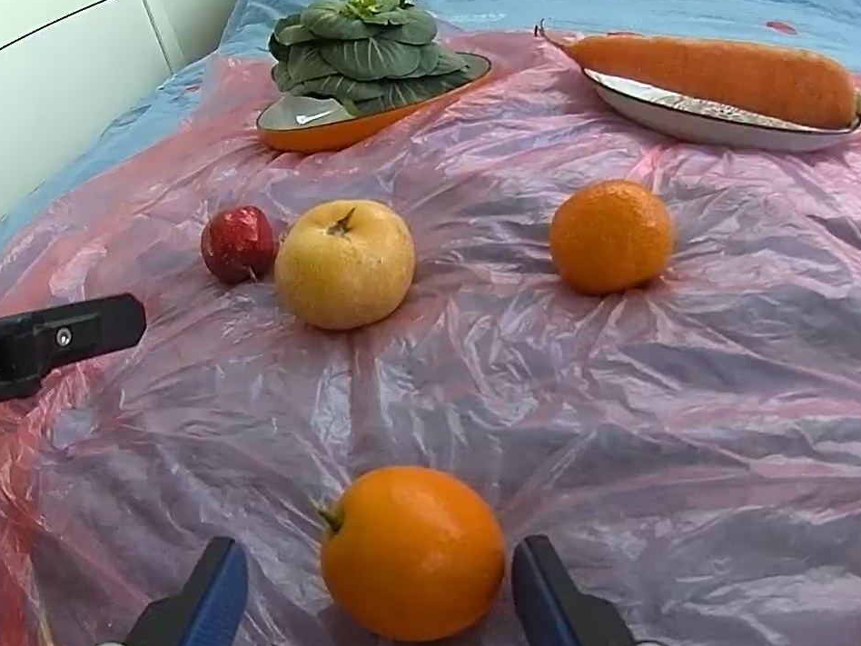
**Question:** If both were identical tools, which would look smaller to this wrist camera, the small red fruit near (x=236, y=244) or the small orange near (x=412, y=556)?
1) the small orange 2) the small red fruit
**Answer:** 2) the small red fruit

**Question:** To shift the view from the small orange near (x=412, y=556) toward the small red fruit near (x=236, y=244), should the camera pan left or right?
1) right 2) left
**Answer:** 2) left

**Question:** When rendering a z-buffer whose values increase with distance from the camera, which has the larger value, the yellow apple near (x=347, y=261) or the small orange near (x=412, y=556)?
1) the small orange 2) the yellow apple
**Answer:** 2) the yellow apple

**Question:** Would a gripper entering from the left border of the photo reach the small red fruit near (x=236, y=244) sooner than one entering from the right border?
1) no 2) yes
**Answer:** 2) yes

